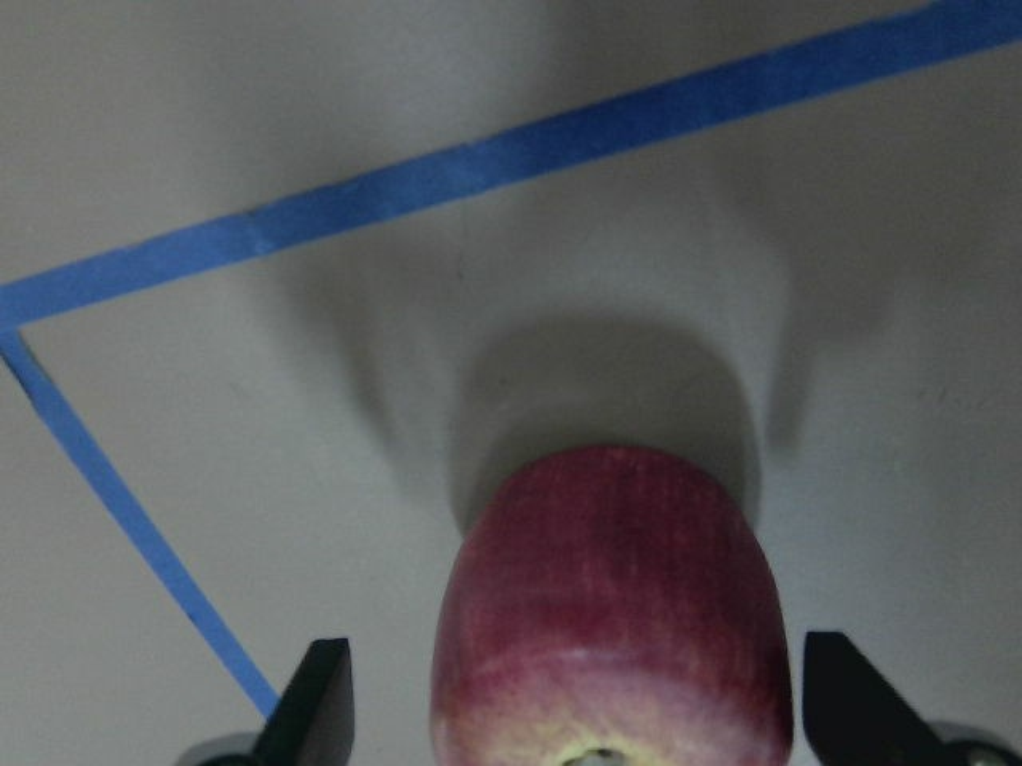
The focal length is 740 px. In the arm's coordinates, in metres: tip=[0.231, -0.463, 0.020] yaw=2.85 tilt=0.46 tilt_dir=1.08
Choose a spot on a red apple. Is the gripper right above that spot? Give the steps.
Red apple: at (612, 631)
Spot straight below the gripper: (575, 568)
Offset right in the picture ≈ 0.007 m
Offset up in the picture ≈ 0.031 m, after correcting for the viewing angle (in raw pixels, the point is below the landing spot)
Picture right, in the arm's axes = (cos(yaw), sin(yaw)) = (cos(2.85), sin(2.85)) = (-0.958, 0.287)
Picture up, in the arm's axes = (-sin(yaw), cos(yaw)) = (-0.287, -0.958)
Move = offset right * picture right + offset up * picture up = 0.007 * (-0.958, 0.287) + 0.031 * (-0.287, -0.958) = (-0.016, -0.028) m
New position = tip + move = (0.231, -0.463) + (-0.016, -0.028) = (0.215, -0.491) m
Distance to move = sqrt((-0.016)^2 + (-0.028)^2) = 0.032 m
Lined up (within 0.02 m)? 0.032 >= 0.02, so no
